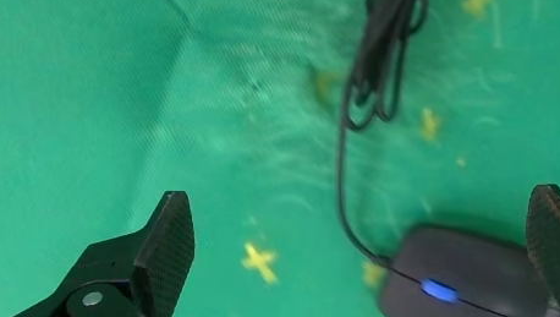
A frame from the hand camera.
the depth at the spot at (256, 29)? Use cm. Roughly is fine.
22
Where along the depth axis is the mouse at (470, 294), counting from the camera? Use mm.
256
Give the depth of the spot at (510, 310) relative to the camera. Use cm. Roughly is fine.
25
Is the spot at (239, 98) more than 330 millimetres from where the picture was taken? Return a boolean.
false
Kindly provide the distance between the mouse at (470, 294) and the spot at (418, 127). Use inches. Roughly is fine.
3
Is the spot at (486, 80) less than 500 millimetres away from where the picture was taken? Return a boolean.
true
